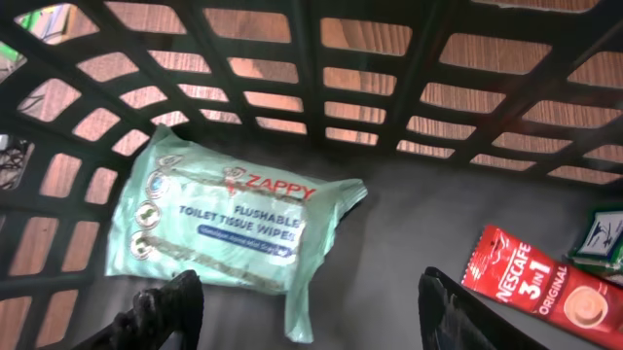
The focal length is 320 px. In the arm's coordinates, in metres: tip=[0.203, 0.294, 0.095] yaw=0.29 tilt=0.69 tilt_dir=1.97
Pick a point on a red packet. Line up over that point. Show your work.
Red packet: at (527, 281)
Going straight down, the gripper lands at: (322, 271)
Error right in the image: about 0.099 m
Error up in the image: about -0.003 m
Image right, in the arm's axes = (cos(yaw), sin(yaw)) = (cos(0.29), sin(0.29)) = (0.958, 0.286)
Image up, in the arm's axes = (-sin(yaw), cos(yaw)) = (-0.286, 0.958)
Move = error right * image right + error up * image up = 0.099 * (0.958, 0.286) + (-0.003) * (-0.286, 0.958) = (0.096, 0.025) m
New position = tip + move = (0.203, 0.294) + (0.096, 0.025) = (0.299, 0.319) m
Length of the move = sqrt(0.096^2 + 0.025^2) = 0.099 m
Lined up already (within 0.02 m)? 0.099 >= 0.02, so no
